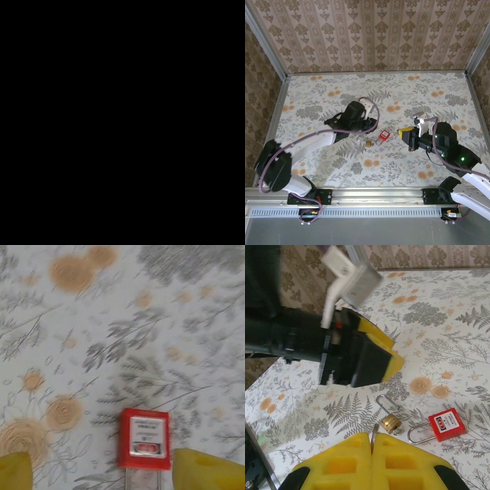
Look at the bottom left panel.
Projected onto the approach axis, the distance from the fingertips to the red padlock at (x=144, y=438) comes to 10.3 cm.
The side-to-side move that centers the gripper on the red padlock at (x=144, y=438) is 3.6 cm right.
